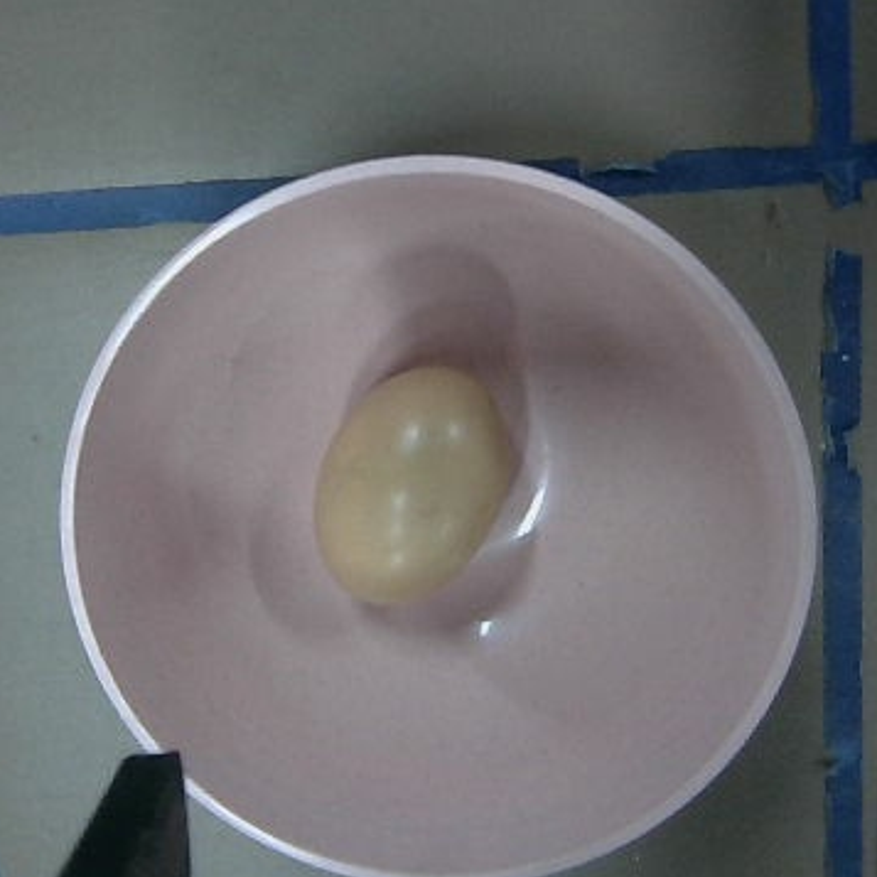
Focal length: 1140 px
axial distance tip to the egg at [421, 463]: 4.1 inches.
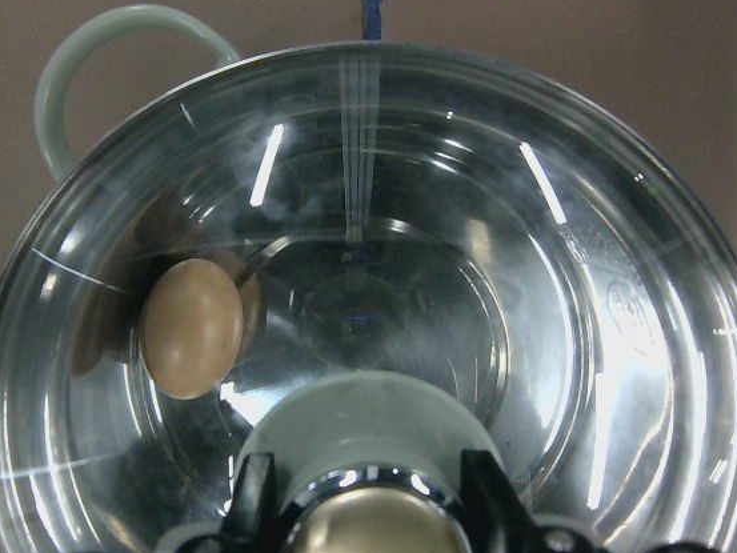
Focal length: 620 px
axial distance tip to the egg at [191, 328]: 3.4 inches.
